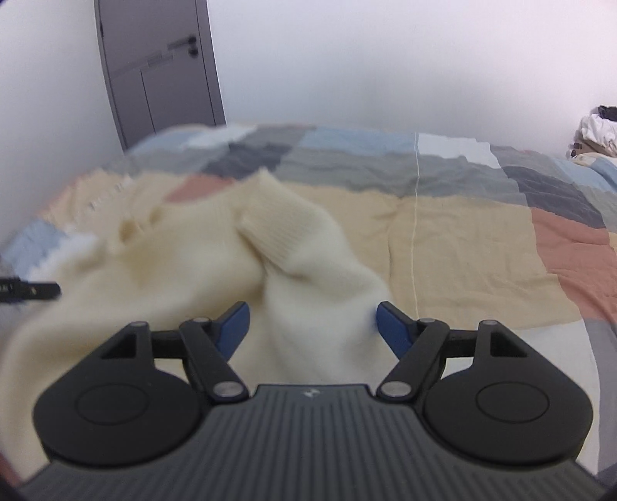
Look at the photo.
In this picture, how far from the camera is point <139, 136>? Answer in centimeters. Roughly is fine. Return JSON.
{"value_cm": 165}
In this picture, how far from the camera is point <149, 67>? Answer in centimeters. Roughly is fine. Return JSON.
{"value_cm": 127}
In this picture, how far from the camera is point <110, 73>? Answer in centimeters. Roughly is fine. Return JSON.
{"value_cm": 139}
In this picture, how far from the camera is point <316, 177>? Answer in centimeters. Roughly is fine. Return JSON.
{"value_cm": 48}
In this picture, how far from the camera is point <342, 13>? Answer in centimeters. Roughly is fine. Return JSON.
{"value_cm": 86}
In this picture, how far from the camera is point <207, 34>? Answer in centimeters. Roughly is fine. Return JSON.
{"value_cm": 107}
